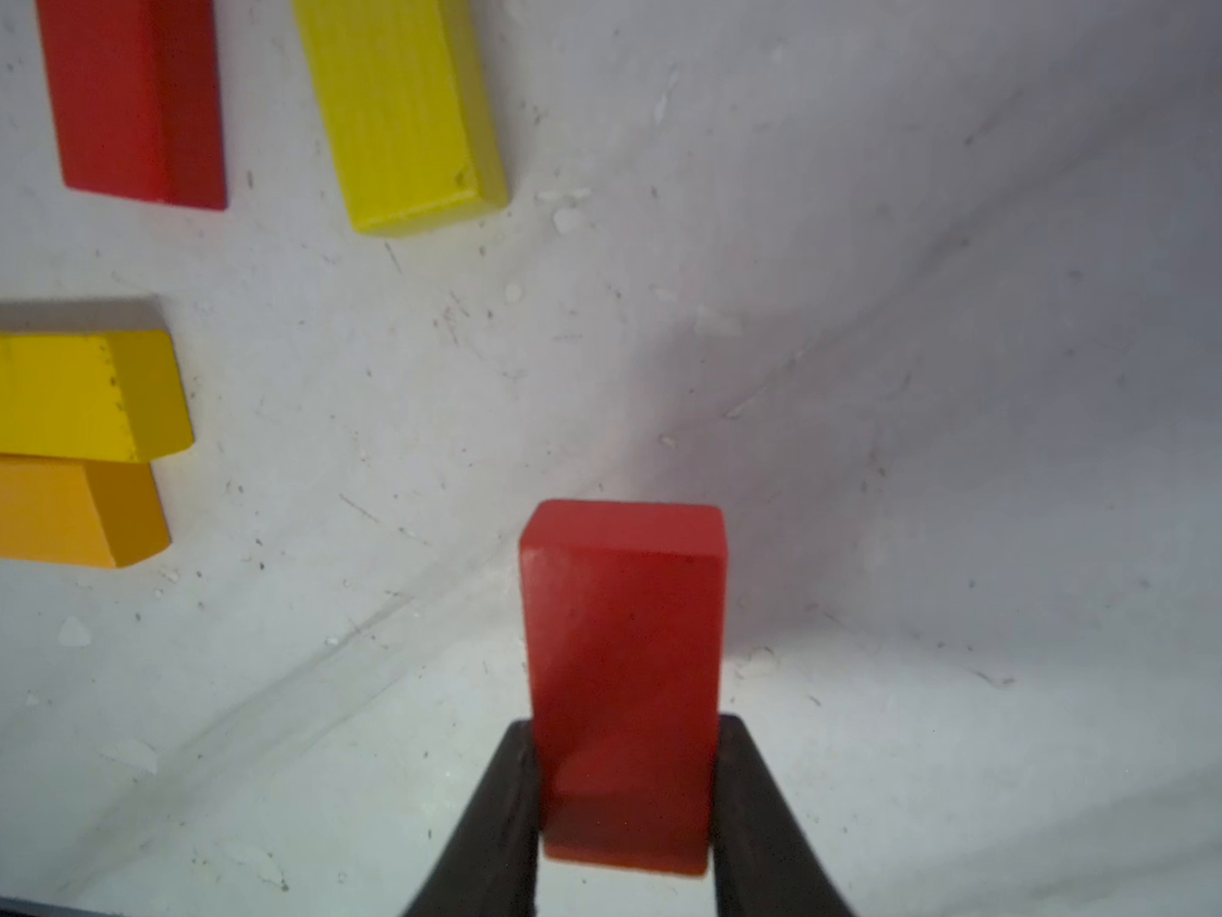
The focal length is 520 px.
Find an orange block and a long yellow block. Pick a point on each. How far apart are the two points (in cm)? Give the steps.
Orange block: at (62, 511), depth ≈ 13.9 cm
Long yellow block: at (78, 396), depth ≈ 12.8 cm
Offset across the image ≈ 3.2 cm
Depth offset = 13.9 − 12.8 = 1.1 cm
Straight-line distance = √(offset across the image² + depth offset²) = √(3.2² + 1.1²) = 3.4 cm
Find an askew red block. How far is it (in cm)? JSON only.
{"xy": [129, 52], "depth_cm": 10.2}
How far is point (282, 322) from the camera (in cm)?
12.7
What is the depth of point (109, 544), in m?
0.139
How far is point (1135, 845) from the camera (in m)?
0.113
